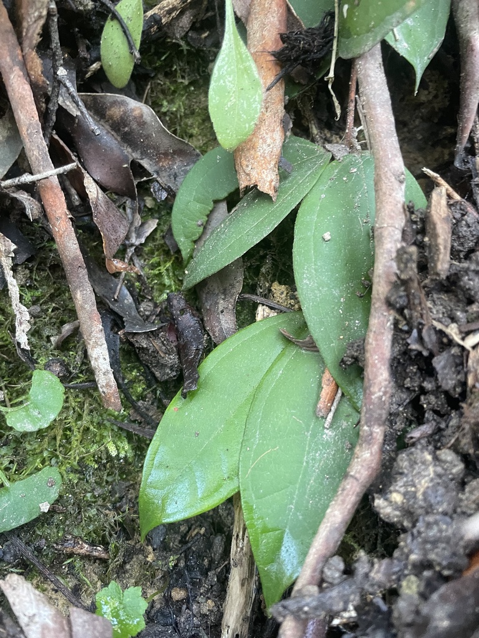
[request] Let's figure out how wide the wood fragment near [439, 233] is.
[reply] about 0.7 cm
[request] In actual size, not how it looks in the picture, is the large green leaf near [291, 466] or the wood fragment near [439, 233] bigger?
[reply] the large green leaf
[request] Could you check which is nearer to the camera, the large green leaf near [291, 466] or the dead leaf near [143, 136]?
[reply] the large green leaf
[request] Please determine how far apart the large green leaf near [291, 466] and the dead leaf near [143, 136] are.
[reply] about 12.9 cm
